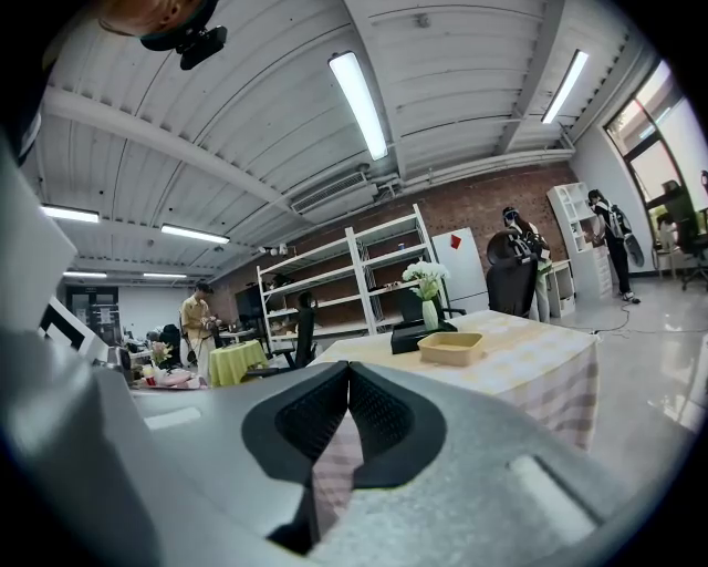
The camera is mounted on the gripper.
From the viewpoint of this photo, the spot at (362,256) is 2.82 metres away.
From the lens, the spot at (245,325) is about 3.74 metres away.
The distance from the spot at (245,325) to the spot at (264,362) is 2.60 metres.
